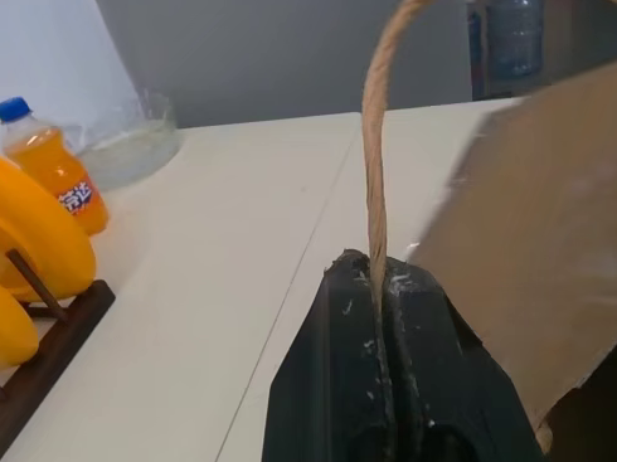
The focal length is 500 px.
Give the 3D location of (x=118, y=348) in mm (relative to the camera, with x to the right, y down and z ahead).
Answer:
(-148, 92, 394)

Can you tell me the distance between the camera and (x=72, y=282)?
39.9 cm

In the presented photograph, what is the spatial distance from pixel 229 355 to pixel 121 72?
0.576m

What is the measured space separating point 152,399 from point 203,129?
1.495ft

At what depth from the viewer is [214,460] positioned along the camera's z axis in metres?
0.295

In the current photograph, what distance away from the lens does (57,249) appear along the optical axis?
37.0cm

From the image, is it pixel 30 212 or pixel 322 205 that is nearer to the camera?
pixel 30 212

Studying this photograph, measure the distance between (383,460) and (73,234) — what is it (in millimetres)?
359

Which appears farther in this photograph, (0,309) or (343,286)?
(0,309)

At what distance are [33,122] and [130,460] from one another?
333mm

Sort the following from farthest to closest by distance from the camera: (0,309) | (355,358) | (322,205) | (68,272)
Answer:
(322,205), (68,272), (0,309), (355,358)

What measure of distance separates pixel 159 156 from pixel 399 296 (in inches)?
24.07

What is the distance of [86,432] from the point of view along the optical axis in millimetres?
337

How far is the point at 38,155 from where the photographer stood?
48.2cm

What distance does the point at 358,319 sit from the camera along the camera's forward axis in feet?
0.231

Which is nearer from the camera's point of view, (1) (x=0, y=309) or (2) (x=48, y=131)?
(1) (x=0, y=309)

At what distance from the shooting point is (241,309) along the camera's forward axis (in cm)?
39.6

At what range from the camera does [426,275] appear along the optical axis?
8.1cm

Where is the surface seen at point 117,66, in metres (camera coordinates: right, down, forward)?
(-0.289, -0.251, 0.761)

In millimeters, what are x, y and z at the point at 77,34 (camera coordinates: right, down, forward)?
(-320, -273, 697)

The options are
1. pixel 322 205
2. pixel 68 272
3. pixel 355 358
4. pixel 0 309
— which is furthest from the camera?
pixel 322 205

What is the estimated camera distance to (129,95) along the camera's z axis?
78.4 centimetres

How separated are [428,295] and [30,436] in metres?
0.366
